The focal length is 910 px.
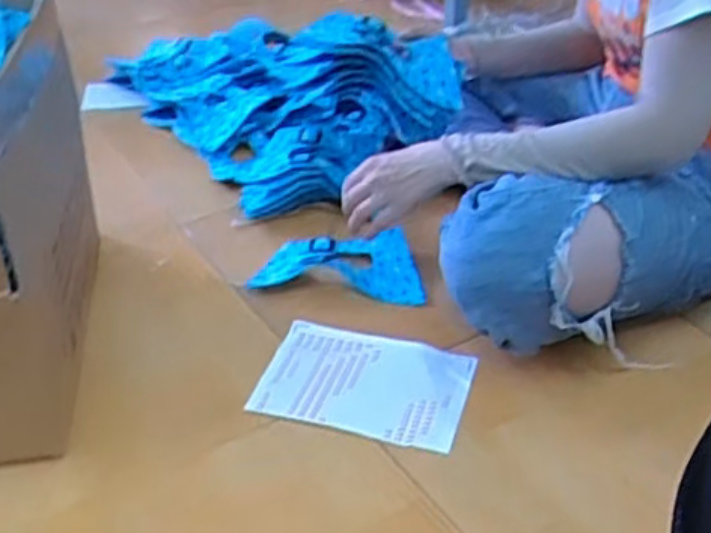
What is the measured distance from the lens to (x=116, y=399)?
0.886 meters

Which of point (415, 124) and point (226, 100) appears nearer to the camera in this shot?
point (415, 124)

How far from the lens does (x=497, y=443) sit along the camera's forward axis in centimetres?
86.6

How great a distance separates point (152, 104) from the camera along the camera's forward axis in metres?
1.456

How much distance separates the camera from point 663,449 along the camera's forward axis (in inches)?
33.05

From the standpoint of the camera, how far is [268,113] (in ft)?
4.497

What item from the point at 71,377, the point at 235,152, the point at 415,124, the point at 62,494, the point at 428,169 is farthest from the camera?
the point at 235,152

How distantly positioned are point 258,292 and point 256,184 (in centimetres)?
18.8

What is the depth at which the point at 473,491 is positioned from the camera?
0.819 metres

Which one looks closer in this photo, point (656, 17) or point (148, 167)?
point (656, 17)

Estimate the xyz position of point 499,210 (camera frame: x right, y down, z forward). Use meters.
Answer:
(0.137, -0.054, 0.867)

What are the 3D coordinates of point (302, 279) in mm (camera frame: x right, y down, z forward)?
(-64, 15, 1077)

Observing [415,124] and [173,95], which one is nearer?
[415,124]

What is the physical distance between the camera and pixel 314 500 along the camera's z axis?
804mm

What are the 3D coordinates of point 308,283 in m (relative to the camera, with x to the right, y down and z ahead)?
(-0.056, 0.021, 1.075)

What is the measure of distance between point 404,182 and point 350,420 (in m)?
0.262

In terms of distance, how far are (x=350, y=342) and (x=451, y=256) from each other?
172 millimetres

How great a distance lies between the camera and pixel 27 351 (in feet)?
2.646

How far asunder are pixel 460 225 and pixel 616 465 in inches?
10.57

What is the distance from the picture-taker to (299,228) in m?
1.179

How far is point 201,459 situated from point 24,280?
0.227 m

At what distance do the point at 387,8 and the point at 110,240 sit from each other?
3.671 ft

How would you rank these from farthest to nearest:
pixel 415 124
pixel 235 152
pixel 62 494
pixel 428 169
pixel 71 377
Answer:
pixel 235 152 > pixel 415 124 > pixel 428 169 > pixel 71 377 > pixel 62 494
